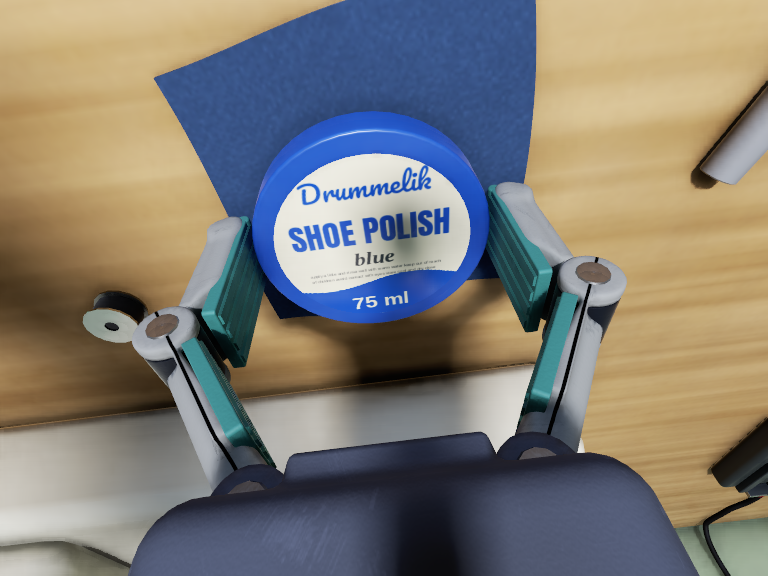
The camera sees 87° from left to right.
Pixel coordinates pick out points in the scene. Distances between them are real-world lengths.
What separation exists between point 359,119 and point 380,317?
0.07m

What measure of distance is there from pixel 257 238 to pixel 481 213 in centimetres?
7.1

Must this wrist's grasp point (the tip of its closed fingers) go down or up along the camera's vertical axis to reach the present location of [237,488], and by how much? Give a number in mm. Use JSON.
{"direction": "down", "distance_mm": 49}

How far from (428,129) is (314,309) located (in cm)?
7.5

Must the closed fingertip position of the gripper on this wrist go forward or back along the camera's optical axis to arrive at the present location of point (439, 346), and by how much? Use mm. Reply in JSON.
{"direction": "forward", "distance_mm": 96}

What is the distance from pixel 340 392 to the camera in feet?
0.79

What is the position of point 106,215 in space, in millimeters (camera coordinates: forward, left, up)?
(158, 109, 28)

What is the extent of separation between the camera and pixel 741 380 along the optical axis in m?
0.29

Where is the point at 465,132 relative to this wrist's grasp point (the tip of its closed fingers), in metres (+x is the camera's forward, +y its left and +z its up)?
(0.009, -0.033, 0.040)

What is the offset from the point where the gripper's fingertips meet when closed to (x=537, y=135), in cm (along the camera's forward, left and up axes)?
(1.4, -6.0, 4.1)

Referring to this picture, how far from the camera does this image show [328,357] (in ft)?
0.75

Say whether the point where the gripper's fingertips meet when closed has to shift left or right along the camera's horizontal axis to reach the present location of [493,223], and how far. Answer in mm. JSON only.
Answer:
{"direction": "right", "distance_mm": 39}

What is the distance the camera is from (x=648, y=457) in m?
0.37

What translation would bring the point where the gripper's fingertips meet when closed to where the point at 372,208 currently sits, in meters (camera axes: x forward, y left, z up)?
(-0.013, 0.000, 0.009)

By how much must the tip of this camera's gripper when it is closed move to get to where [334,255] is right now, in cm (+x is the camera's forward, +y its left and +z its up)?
(-0.2, 1.3, -0.5)

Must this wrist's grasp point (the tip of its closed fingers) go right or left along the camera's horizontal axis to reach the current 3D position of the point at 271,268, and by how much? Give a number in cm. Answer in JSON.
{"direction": "left", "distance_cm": 3.4}

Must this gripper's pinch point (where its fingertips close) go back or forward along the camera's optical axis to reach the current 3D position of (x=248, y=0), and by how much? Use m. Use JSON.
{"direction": "back", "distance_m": 0.021}

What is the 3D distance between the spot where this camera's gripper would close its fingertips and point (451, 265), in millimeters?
29

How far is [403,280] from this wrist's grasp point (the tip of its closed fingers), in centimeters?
1.9

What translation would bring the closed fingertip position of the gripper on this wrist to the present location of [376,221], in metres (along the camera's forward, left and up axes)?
(-0.010, -0.001, 0.005)
